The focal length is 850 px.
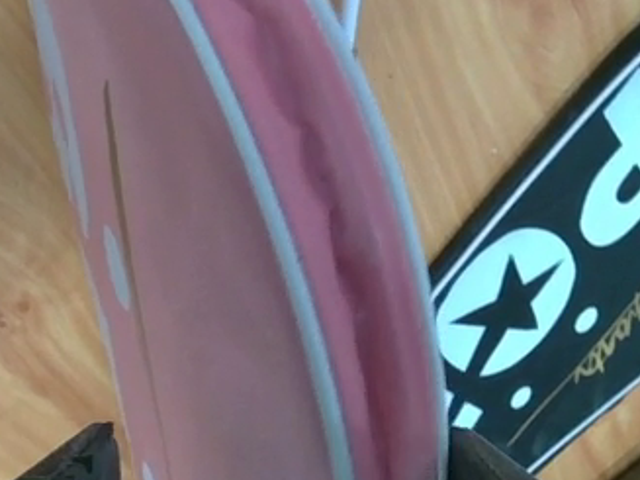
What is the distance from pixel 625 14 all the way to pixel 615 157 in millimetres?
73

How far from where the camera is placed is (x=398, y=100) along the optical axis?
391 mm

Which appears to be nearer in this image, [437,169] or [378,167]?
[378,167]

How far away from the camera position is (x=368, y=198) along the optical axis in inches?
4.93

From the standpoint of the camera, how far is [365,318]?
126 millimetres

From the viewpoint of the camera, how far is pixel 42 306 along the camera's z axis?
0.34 metres

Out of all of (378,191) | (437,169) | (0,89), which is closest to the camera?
(378,191)

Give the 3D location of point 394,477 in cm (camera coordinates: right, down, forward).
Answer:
(1.2, 3.7, 13.0)

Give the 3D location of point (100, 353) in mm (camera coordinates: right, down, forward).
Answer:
(-97, 50, 366)

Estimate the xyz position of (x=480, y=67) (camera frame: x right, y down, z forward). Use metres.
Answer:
(0.074, -0.079, 0.408)

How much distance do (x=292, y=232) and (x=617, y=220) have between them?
0.41 m

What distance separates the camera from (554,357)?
533 mm

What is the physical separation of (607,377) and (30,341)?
1.277 feet

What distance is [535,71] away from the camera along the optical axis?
42.7 cm

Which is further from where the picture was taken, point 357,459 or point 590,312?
point 590,312

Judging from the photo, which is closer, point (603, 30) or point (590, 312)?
point (603, 30)

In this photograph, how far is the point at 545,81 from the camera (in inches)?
17.04

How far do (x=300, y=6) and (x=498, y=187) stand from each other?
0.33m

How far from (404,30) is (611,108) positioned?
0.13m

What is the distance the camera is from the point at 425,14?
1.239 ft

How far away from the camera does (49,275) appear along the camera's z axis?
33.8cm

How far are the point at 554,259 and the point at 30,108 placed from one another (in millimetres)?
299

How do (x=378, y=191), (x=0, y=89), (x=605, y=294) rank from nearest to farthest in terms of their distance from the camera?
(x=378, y=191), (x=0, y=89), (x=605, y=294)
